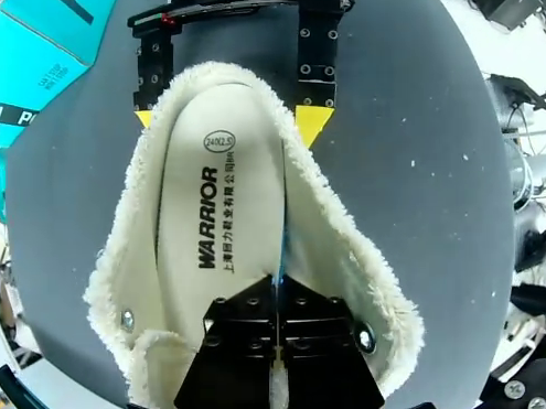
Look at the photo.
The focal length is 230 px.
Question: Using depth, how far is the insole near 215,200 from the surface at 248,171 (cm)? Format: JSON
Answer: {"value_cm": 2.1}

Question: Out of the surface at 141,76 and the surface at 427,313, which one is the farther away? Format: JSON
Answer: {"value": "surface at 427,313"}

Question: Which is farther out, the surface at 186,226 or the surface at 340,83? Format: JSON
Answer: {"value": "surface at 340,83"}

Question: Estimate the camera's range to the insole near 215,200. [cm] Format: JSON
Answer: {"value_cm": 11.0}

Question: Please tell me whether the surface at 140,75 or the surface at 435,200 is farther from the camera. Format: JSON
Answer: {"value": "surface at 435,200"}

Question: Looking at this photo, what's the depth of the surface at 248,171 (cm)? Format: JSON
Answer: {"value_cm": 11.2}

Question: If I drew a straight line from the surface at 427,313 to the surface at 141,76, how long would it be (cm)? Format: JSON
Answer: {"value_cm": 26.1}

